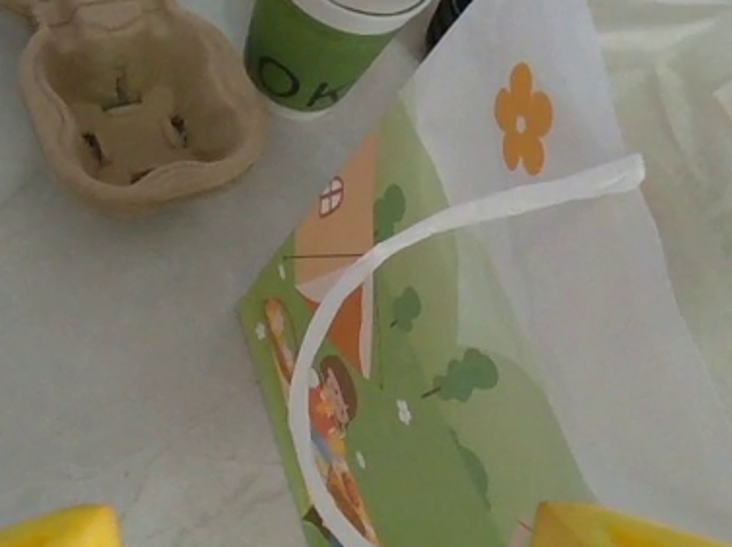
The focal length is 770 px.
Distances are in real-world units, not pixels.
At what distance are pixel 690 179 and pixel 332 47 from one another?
0.18 metres

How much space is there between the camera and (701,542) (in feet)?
0.26

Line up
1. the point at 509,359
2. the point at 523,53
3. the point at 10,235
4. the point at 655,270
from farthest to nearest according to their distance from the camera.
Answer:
the point at 10,235 → the point at 509,359 → the point at 523,53 → the point at 655,270

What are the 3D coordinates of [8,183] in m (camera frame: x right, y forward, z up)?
(-0.178, 0.368, 0.045)

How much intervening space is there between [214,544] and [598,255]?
254 mm

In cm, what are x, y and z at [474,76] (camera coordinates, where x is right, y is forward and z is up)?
(2.8, 19.6, 5.1)

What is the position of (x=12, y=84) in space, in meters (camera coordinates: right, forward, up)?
(-0.187, 0.388, 0.100)

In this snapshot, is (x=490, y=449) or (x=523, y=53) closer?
(x=523, y=53)

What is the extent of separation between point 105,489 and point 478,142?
0.781 feet

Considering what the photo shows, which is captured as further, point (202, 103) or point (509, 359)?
point (202, 103)

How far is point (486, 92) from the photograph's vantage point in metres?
0.19

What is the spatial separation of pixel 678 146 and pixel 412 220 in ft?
0.38

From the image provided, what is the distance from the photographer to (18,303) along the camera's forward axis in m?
0.35

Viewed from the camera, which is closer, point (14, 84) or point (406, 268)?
point (406, 268)

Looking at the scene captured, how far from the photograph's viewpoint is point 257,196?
420 millimetres

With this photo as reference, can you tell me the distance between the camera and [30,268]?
0.36 m

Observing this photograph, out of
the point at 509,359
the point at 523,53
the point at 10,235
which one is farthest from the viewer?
the point at 10,235

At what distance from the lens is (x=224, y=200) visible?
41.1 centimetres

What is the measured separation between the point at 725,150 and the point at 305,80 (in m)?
0.22

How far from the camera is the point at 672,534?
8.2 centimetres

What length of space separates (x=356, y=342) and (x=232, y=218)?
15.9 centimetres

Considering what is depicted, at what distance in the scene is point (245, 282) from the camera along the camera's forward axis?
39.8 cm

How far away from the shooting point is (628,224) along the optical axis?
0.15m
